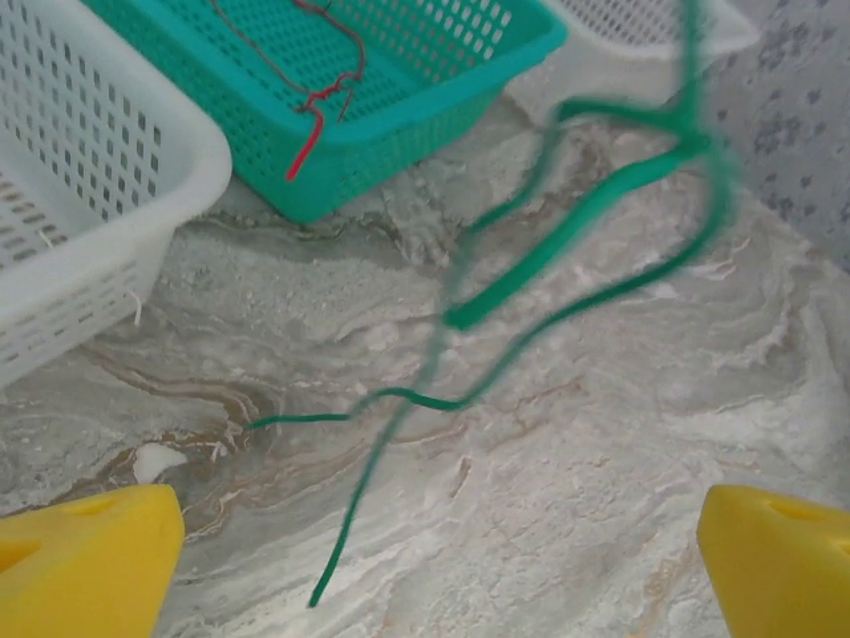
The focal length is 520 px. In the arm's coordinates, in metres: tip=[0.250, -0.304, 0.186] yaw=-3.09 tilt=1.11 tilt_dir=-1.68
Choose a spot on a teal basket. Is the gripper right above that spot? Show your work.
Teal basket: at (399, 126)
Where the gripper would land: (322, 624)
Error right in the picture ≈ -0.002 m
Error up in the picture ≈ 0.202 m
Picture right, in the arm's axes = (cos(yaw), sin(yaw)) = (cos(-3.09), sin(-3.09)) = (-0.999, -0.052)
Picture up, in the arm's axes = (-sin(yaw), cos(yaw)) = (0.052, -0.999)
Move = error right × picture right + error up × picture up = -0.002 × (-0.999, -0.052) + 0.202 × (0.052, -0.999) = (0.013, -0.202) m
New position = tip + move = (0.250, -0.304) + (0.013, -0.202) = (0.263, -0.506) m
Length of the move = √(0.013² + (-0.202)²) = 0.202 m
Lined up (within 0.02 m)? 0.202 ≥ 0.02, so no
